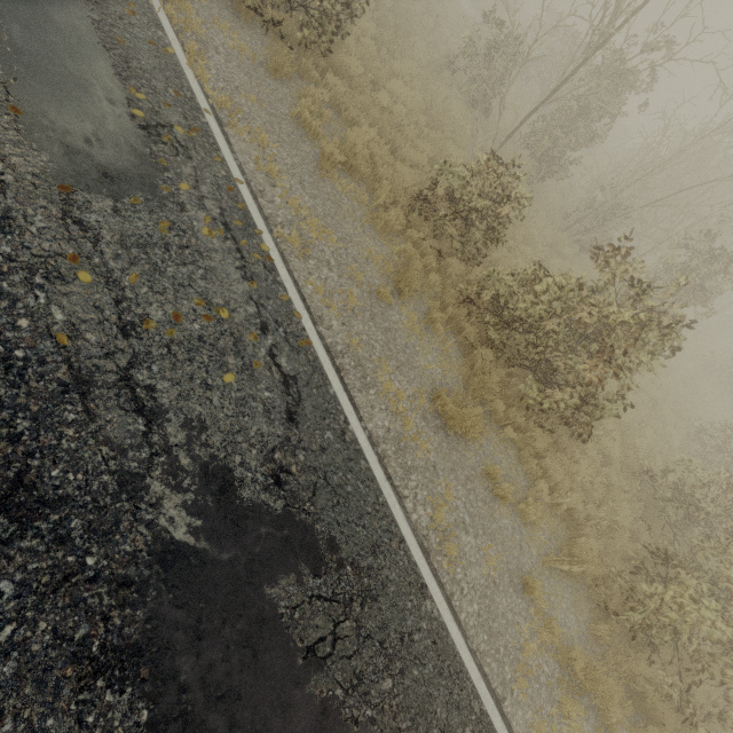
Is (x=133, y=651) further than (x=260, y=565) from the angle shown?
No

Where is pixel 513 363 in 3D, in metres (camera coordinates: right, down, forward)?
(3.28, -0.06, 8.16)

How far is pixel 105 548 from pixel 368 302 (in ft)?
16.6

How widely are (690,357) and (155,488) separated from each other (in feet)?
75.3

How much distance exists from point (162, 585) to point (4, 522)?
133 centimetres

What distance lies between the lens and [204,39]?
7.12m

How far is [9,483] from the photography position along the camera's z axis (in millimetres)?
3016

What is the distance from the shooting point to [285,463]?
4.45m

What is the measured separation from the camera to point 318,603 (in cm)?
402

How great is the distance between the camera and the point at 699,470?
8.79 meters

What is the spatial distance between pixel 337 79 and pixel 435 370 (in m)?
7.17

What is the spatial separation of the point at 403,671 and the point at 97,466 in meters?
4.02

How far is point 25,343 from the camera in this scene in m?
3.45

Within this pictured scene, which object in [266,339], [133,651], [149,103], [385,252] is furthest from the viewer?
[385,252]

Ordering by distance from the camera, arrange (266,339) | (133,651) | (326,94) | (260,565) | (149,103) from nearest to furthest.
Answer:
(133,651)
(260,565)
(266,339)
(149,103)
(326,94)

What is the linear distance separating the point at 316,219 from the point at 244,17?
222 inches

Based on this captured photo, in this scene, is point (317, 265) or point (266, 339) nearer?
point (266, 339)

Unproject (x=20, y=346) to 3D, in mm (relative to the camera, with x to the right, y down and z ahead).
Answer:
(-3226, -187, 3412)

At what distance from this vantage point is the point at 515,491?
701cm

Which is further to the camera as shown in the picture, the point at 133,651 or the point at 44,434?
the point at 44,434

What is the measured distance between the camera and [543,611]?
6.05m

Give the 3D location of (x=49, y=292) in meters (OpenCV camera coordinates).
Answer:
(-3.22, -0.75, 3.72)

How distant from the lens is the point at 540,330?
7.52 meters
